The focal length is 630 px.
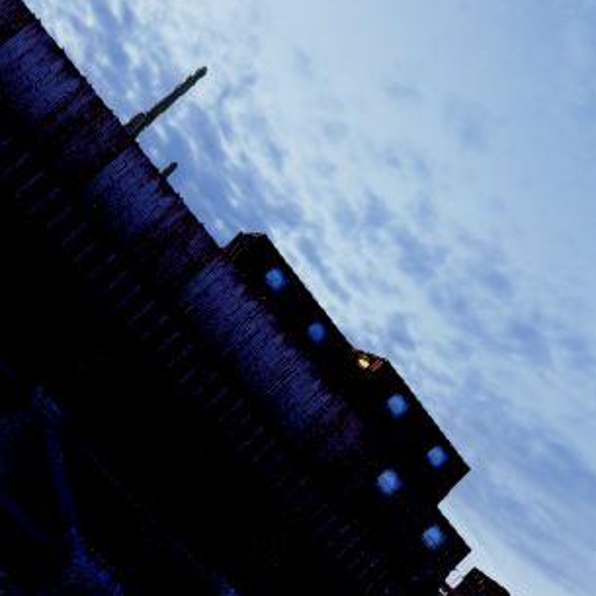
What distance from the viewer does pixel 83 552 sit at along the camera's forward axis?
17.3ft

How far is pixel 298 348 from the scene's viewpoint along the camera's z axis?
19592mm

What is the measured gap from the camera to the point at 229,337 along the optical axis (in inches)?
728

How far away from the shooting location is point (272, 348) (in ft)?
63.0

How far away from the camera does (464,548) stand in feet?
77.3

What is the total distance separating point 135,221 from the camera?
55.1ft

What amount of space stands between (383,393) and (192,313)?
9337mm

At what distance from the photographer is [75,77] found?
15.6 meters

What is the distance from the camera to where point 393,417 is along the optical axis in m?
24.6

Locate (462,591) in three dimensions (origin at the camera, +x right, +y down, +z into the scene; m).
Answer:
(9.23, 17.24, 39.90)

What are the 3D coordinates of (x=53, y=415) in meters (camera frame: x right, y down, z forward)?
(-3.94, 1.91, 9.58)

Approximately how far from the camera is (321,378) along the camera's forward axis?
2008 cm

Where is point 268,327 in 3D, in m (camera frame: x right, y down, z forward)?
(-0.97, 0.88, 19.03)
